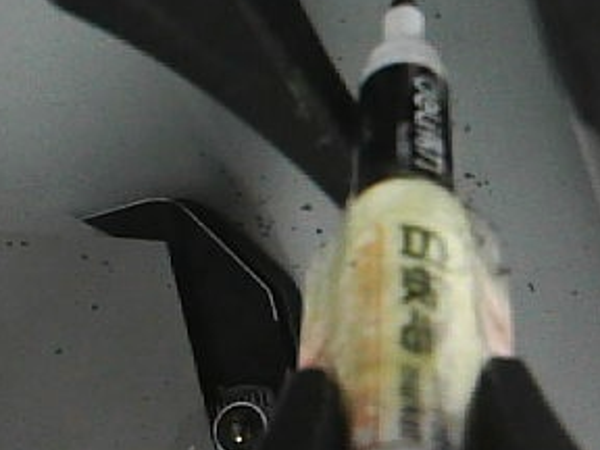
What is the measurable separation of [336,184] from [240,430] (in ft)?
2.584

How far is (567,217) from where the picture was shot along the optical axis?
1113 millimetres

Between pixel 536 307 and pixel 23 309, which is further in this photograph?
pixel 536 307

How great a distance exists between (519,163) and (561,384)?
0.818ft

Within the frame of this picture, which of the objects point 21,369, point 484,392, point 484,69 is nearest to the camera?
point 484,392

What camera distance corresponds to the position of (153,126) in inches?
48.68

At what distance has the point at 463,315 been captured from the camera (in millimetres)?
118

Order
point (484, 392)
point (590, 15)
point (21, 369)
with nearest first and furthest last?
point (484, 392), point (590, 15), point (21, 369)

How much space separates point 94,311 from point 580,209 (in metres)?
0.563

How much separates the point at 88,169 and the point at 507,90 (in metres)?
0.502

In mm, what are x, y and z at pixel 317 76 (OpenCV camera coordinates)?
(2, -21, 144)

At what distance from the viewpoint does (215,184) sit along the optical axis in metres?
1.204

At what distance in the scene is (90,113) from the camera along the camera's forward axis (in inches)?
49.40

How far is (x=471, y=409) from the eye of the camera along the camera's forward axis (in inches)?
4.08

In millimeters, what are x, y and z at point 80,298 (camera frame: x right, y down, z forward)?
(-164, 55, 796)

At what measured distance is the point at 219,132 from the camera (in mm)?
1219

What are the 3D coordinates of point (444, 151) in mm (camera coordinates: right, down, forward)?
(20, -10, 141)

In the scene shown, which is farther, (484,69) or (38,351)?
(484,69)

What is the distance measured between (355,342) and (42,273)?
2.206 feet

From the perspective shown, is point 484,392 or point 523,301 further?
point 523,301

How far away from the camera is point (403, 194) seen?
5.11 inches

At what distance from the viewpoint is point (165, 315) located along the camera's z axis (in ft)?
3.033
